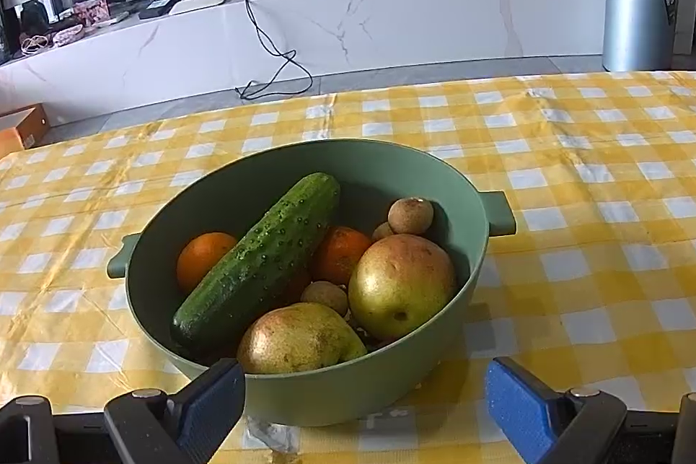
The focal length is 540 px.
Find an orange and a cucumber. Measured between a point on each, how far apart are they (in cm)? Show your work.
Orange: pixel (204, 257), depth ≈ 30.3 cm
Cucumber: pixel (258, 260), depth ≈ 28.2 cm
Difference across the image ≈ 3.6 cm
Depth difference = 30.3 - 28.2 = 2.1 cm
Total distance = √(difference across the image² + depth difference²) = √(3.6² + 2.1²) = 4.2 cm
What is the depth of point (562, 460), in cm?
7.5
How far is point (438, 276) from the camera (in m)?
0.286
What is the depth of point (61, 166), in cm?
58.2
